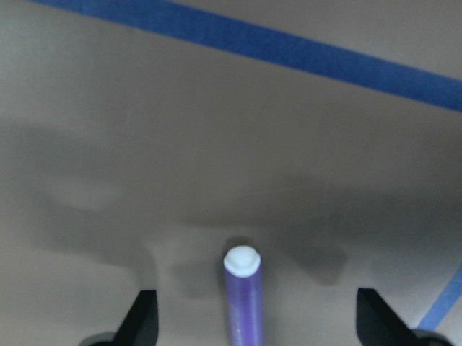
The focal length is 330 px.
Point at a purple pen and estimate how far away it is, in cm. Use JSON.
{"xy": [242, 268], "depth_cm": 13.9}
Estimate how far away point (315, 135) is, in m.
0.121
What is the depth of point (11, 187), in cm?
12.7
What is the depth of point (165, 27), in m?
0.103
